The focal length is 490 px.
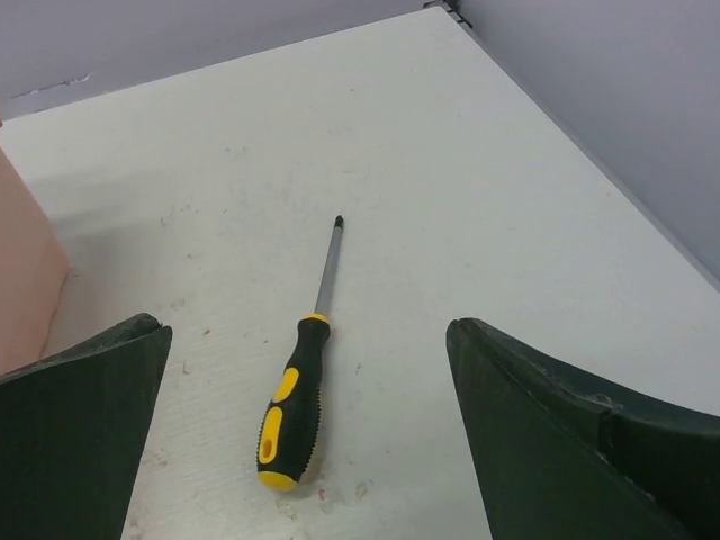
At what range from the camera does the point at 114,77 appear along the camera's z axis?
0.546 m

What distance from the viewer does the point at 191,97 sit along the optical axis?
1.641 ft

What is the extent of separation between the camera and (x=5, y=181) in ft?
0.902

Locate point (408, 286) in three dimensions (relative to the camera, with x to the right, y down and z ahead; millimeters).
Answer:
(31, 11, 327)

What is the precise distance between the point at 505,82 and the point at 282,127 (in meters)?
0.210

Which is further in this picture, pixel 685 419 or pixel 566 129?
pixel 566 129

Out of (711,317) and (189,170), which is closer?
(711,317)

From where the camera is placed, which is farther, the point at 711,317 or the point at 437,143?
the point at 437,143

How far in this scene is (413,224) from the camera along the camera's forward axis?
36.0cm

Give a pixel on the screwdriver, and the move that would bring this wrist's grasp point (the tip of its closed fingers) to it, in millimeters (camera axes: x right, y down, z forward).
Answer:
(293, 405), offset (-18, 52, 103)

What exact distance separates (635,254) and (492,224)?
9.0cm

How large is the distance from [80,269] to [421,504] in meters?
0.296

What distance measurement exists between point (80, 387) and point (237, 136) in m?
0.389

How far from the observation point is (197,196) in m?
0.401

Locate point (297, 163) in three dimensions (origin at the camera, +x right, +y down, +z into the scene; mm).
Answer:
(-54, -91, 415)

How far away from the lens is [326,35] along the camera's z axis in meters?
0.554

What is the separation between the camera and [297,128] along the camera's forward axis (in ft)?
1.462

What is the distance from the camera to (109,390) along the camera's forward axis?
0.351ft
